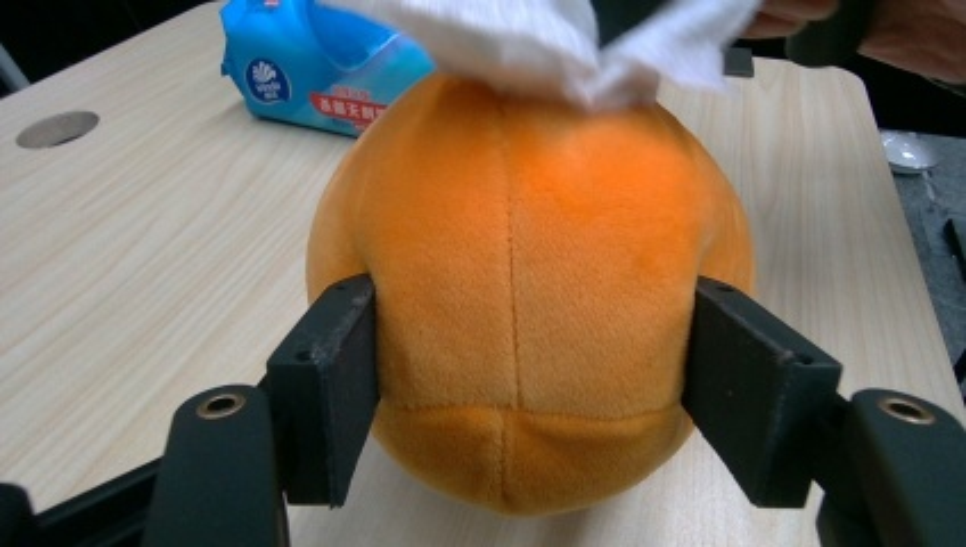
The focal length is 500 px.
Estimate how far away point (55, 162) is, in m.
0.309
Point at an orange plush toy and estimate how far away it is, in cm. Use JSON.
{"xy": [534, 215], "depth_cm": 7.7}
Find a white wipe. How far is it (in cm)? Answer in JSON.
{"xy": [518, 44], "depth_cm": 8.3}
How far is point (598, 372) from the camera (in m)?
0.079
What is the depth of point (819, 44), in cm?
16.7
